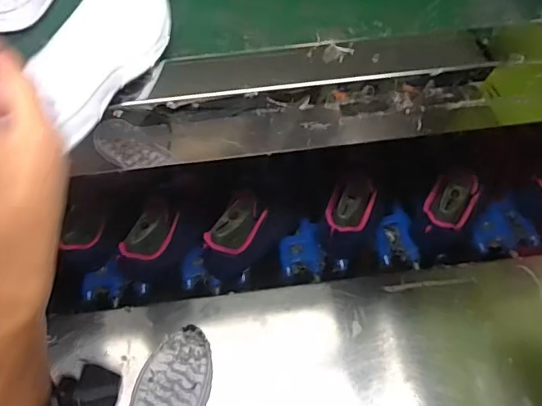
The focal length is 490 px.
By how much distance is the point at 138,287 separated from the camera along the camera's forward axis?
682mm

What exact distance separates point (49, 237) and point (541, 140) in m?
0.693

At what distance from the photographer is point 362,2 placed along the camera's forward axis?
1.436 ft

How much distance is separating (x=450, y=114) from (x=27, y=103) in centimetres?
33.5

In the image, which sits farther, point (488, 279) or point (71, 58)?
point (488, 279)

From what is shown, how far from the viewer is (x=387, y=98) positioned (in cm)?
40.5

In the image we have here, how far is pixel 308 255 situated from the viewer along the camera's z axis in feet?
2.333

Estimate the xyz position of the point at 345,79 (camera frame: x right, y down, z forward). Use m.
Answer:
(0.056, -0.094, 0.382)

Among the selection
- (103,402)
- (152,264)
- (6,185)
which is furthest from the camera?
(152,264)

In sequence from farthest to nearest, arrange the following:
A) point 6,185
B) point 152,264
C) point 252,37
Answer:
point 152,264, point 252,37, point 6,185

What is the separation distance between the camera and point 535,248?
2.390 ft

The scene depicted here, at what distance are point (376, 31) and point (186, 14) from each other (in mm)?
163

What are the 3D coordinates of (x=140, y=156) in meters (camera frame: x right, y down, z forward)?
(-0.192, -0.069, 0.710)

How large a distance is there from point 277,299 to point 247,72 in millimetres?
336

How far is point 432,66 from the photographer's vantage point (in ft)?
1.301

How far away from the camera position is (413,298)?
0.645 meters

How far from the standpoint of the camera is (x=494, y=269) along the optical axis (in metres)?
0.730

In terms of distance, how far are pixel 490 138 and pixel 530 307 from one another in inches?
10.47

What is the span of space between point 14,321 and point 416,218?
58.7 centimetres

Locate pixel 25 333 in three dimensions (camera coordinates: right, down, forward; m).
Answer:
(-0.142, 0.076, 0.278)

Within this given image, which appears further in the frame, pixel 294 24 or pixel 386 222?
pixel 386 222

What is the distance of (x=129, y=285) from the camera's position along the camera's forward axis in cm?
68.0
